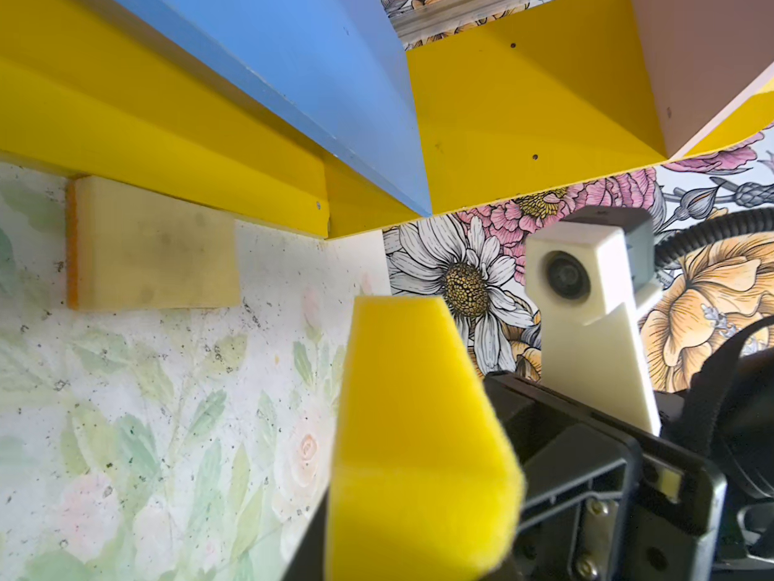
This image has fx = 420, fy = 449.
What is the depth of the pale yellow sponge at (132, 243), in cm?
27.2
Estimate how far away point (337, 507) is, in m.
0.06
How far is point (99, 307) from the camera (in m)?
0.22
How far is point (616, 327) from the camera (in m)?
0.16
